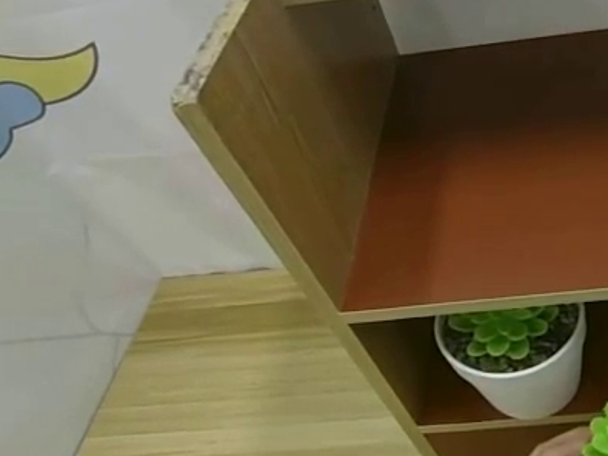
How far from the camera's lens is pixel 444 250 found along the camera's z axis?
1.378ft

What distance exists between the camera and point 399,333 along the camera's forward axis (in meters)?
0.502

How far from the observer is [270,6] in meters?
0.378

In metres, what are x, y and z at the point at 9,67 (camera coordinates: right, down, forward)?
(-0.215, -0.138, 0.664)

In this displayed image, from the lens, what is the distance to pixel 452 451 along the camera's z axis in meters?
0.557

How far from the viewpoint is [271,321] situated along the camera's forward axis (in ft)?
2.496

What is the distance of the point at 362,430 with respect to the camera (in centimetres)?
63.5

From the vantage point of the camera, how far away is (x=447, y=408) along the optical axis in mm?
520

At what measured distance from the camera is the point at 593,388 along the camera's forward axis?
57.8cm

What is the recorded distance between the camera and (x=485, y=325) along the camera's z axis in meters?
0.426
